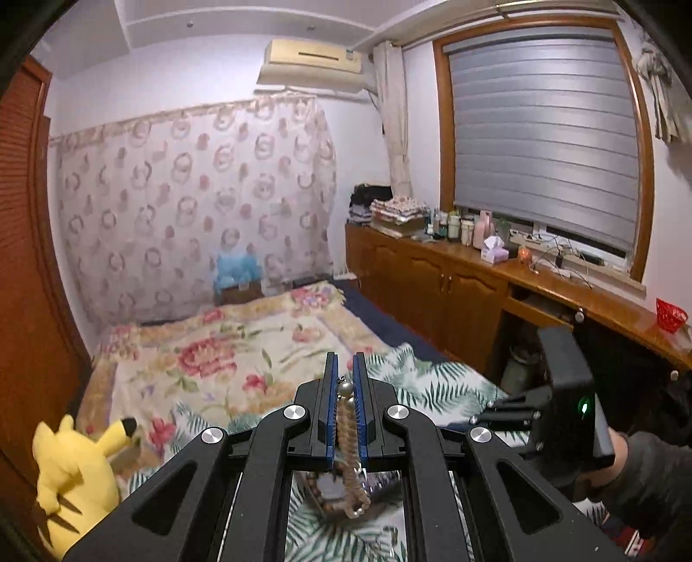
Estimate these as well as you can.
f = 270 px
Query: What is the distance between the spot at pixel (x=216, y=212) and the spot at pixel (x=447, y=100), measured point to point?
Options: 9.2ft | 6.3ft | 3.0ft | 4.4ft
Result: 6.3ft
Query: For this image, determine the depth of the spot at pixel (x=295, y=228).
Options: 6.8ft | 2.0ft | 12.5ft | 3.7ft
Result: 6.8ft
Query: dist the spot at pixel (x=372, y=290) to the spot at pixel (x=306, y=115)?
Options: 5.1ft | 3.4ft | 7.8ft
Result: 5.1ft
